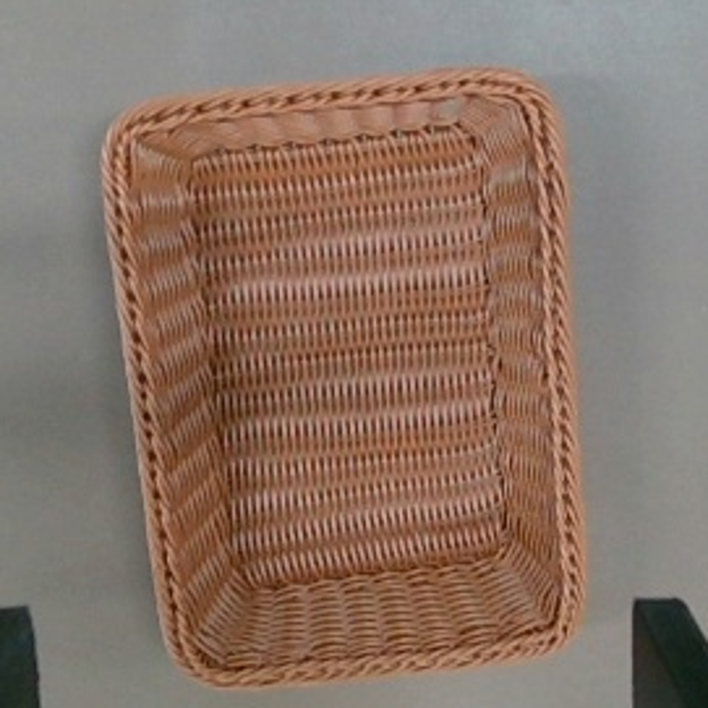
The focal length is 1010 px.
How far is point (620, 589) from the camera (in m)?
0.636
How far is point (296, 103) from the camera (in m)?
0.532
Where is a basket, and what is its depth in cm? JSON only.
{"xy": [340, 249], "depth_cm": 59.8}
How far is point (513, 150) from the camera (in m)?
0.555
